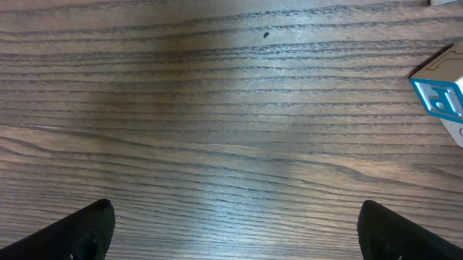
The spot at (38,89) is 0.0 cm above the table.
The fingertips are 5.4 cm off the table.
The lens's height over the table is 13.5 cm.
